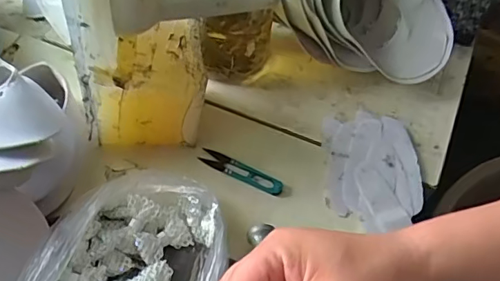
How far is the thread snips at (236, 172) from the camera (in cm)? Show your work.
Endpoints: (204, 155), (283, 191)
Physical size ≈ 10.1 cm
Size in the image = sqrt((283 - 204)^2 + (191 - 155)^2) = 87 px
Focal length ≈ 490 px
Depth = focal length * physical size / size in the image = 490 * 10.1 / 87 = 56.9 cm
